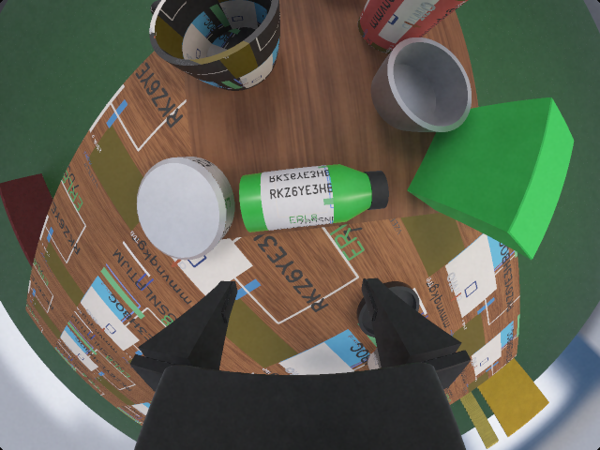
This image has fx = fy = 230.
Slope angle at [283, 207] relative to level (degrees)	5°
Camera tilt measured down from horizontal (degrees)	73°
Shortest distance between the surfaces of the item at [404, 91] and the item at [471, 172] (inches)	0.3in
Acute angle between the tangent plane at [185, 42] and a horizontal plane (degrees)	85°
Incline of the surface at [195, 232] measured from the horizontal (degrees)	0°
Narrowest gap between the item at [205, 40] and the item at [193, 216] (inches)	2.3in
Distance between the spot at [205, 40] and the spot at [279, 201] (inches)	6.0in
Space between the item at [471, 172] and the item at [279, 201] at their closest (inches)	1.3in
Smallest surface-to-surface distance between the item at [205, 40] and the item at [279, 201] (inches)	2.7in
